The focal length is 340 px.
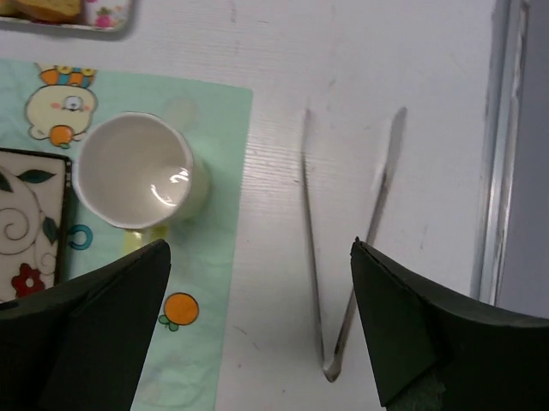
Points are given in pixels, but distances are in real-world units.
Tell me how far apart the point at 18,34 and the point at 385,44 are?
38.6 centimetres

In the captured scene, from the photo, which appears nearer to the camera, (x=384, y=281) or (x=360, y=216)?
(x=384, y=281)

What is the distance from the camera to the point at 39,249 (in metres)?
0.327

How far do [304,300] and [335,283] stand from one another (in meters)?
0.036

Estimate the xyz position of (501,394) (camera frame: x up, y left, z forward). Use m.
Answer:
(-0.032, -0.039, 0.057)

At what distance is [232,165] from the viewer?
13.64 inches

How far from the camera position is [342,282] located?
1.127 ft

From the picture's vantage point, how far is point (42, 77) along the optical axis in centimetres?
34.6

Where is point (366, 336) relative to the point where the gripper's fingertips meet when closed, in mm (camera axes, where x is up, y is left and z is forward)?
(-31, -41, -23)

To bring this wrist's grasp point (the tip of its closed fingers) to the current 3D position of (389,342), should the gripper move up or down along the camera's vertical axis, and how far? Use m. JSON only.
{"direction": "down", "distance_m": 0.024}

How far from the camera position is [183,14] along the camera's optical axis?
1.155 feet

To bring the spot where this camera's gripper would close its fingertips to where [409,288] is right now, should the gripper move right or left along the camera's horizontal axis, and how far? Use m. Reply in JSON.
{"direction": "right", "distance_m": 0.043}

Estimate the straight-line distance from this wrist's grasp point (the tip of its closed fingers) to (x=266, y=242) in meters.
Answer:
0.195

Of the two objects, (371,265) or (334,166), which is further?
(334,166)

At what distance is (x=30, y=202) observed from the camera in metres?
0.331

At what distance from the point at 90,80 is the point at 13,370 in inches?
14.18

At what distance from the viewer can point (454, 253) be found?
1.147 ft

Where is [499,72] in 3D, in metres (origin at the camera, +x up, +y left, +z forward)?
(0.150, -0.244, 0.360)

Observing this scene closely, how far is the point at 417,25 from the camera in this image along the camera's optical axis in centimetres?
35.6

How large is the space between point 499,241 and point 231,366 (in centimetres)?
31.2

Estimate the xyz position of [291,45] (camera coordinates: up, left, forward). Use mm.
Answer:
(174, -17, 353)

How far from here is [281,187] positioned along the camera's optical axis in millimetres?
347

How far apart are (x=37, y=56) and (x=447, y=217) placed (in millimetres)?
461

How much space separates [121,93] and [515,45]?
1.410ft

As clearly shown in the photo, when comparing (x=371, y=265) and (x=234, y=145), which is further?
(x=234, y=145)
